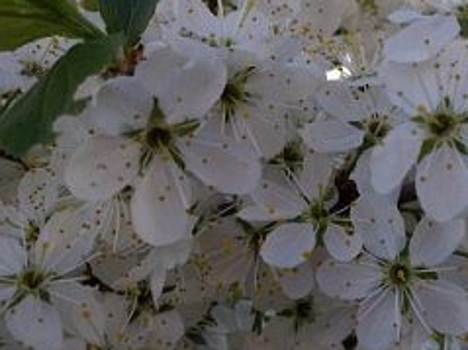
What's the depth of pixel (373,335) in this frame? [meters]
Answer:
0.243
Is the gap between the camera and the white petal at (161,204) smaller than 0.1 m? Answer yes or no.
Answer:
no
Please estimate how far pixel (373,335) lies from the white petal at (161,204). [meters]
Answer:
0.042
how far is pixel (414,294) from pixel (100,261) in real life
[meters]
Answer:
0.053
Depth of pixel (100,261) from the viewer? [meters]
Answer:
0.248
